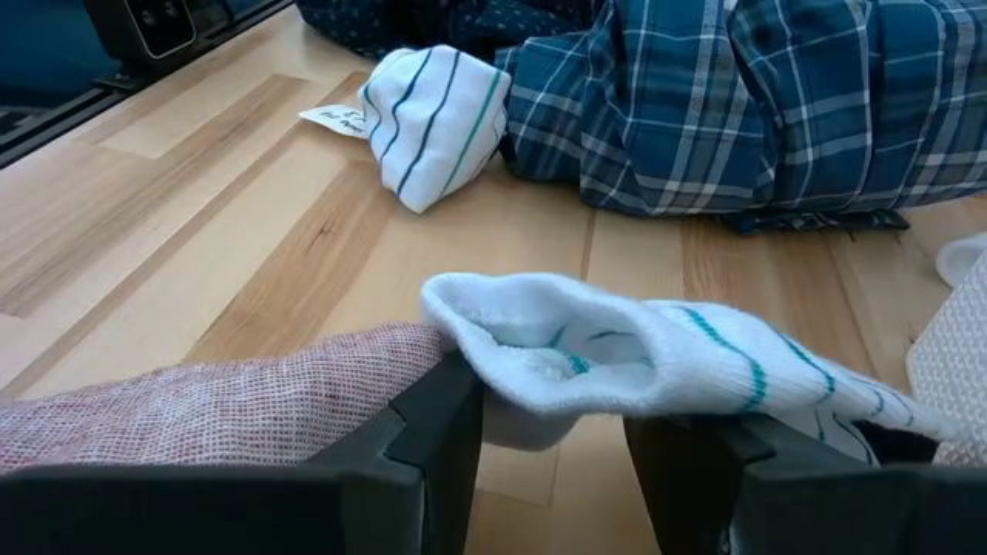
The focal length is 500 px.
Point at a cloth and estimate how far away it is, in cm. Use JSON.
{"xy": [434, 93], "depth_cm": 23.8}
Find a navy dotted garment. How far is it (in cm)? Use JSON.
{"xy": [375, 25], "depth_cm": 35.1}
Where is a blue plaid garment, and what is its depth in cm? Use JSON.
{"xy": [790, 110], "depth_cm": 21.4}
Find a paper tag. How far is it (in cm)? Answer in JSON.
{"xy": [336, 116], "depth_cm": 29.2}
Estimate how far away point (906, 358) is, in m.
0.21
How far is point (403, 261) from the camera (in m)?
0.22
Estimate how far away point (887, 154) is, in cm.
22.3
